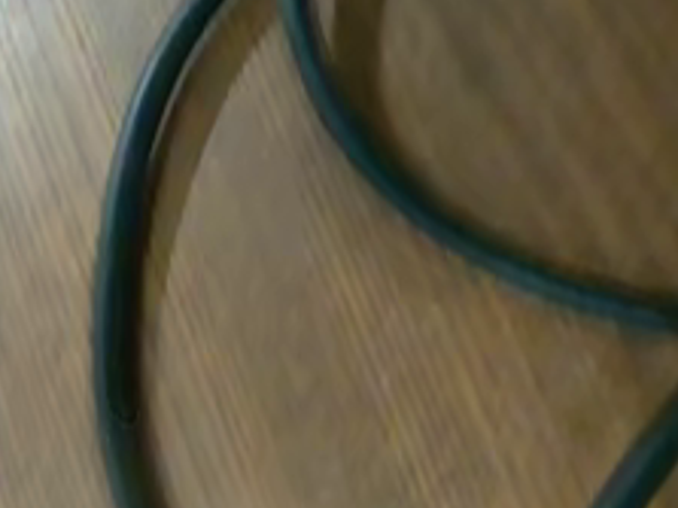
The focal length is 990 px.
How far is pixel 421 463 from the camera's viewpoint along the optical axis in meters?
0.152

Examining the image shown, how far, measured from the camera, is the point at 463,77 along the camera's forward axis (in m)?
0.154

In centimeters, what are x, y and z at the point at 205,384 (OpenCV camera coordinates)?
(-2.2, 2.1, 15.9)

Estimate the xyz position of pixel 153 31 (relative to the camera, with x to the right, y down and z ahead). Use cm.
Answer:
(-3.2, -3.8, 16.6)

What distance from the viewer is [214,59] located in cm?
16.3

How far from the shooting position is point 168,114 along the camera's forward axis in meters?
0.164

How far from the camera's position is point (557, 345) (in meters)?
0.149

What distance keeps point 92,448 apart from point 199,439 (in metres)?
0.019

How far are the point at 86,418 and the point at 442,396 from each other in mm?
59

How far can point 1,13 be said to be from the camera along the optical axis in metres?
0.172

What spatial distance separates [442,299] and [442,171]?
2.0 cm

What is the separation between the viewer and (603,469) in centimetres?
14.6

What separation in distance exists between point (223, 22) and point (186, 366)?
0.057 metres

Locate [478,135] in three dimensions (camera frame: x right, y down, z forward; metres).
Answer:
(0.021, -0.018, 0.153)

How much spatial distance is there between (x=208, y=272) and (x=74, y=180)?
0.095 feet

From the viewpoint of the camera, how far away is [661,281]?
0.146 m

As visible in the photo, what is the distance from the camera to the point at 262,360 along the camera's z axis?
15.8 cm

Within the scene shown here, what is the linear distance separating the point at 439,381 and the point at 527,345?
0.014m
